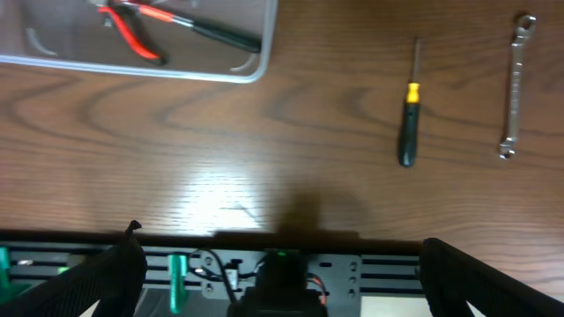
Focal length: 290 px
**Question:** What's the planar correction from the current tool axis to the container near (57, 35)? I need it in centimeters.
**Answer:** 26.8 cm left / 6.3 cm up

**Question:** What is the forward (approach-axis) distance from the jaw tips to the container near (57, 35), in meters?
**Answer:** 0.296 m

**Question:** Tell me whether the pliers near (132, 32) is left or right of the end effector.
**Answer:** left

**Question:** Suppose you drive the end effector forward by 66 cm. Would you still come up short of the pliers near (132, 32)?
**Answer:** no

